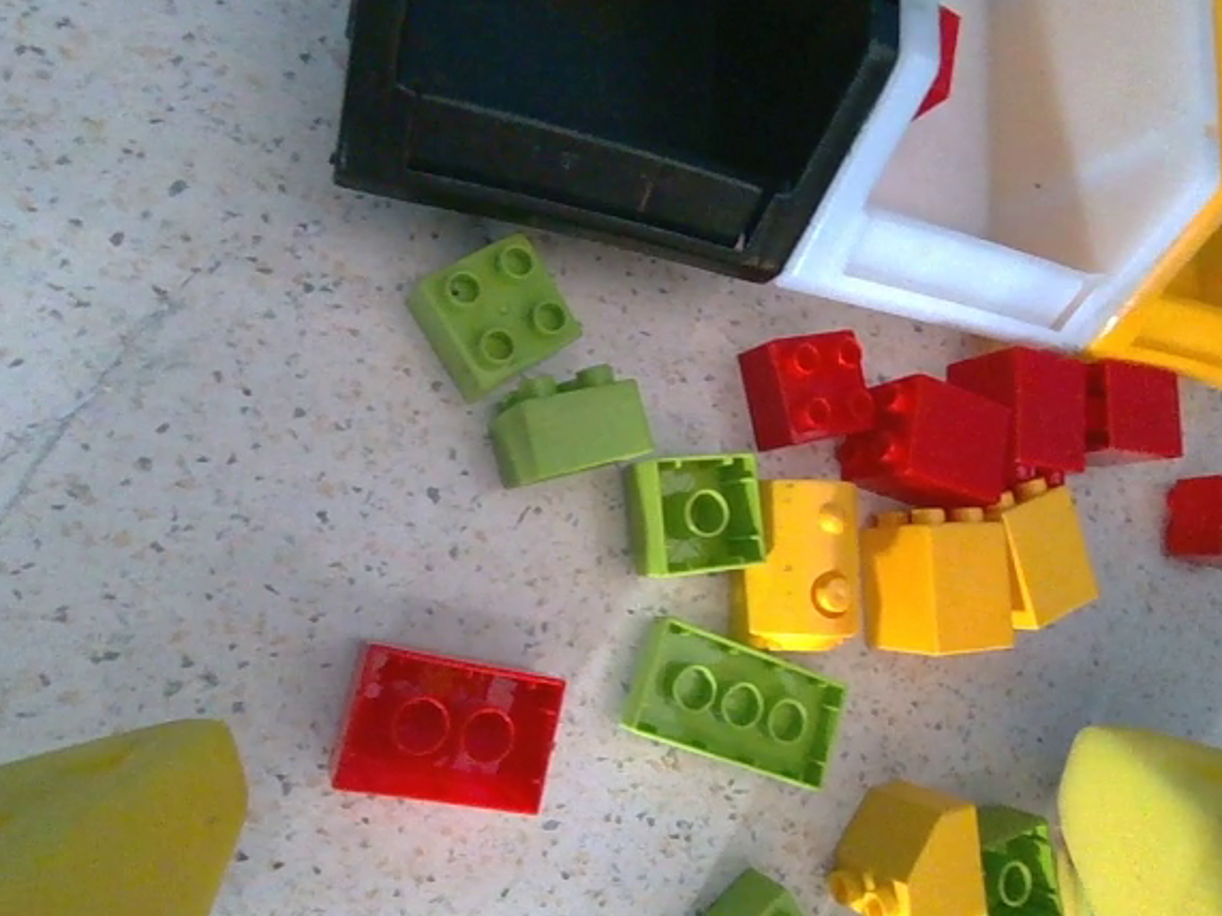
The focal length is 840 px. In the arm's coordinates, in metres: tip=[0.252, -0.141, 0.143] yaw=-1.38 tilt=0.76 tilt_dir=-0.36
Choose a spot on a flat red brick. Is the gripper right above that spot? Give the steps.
Flat red brick: at (450, 726)
Where the gripper would land: (433, 671)
Error right in the picture ≈ 0.004 m
Error up in the picture ≈ -0.013 m
Picture right, in the arm's axes = (cos(yaw), sin(yaw)) = (cos(-1.38), sin(-1.38)) = (0.190, -0.982)
Picture up, in the arm's axes = (-sin(yaw), cos(yaw)) = (0.982, 0.190)
Move = error right · picture right + error up · picture up = 0.004 · (0.190, -0.982) + (-0.013) · (0.982, 0.190) = (-0.012, -0.006) m
Goal = tip + move = (0.252, -0.141) + (-0.012, -0.006) = (0.240, -0.147) m
Distance to move = √((-0.012)² + (-0.006)²) = 0.013 m
Lined up (within 0.02 m)? 0.013 < 0.02, so yes
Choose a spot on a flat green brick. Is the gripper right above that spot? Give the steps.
Flat green brick: at (735, 700)
Where the gripper would land: (433, 671)
Error right in the picture ≈ 0.088 m
Error up in the picture ≈ -0.012 m
Picture right, in the arm's axes = (cos(yaw), sin(yaw)) = (cos(-1.38), sin(-1.38)) = (0.190, -0.982)
Picture up, in the arm's axes = (-sin(yaw), cos(yaw)) = (0.982, 0.190)
Move = error right · picture right + error up · picture up = 0.088 · (0.190, -0.982) + (-0.012) · (0.982, 0.190) = (0.005, -0.089) m
Goal = tip + move = (0.252, -0.141) + (0.005, -0.089) = (0.257, -0.230) m
Distance to move = √(0.005² + (-0.089)²) = 0.089 m
Lined up (within 0.02 m)? 0.089 ≥ 0.02, so no
